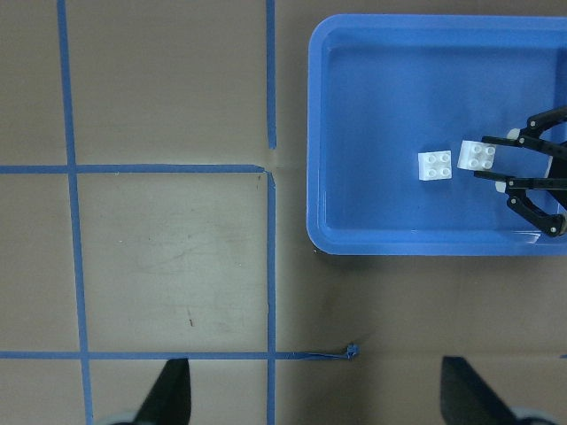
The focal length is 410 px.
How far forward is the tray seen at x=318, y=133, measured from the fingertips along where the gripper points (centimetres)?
31.1 centimetres
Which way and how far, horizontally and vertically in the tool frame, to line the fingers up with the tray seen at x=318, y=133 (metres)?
right: 0.024 metres, then up: 0.116 metres
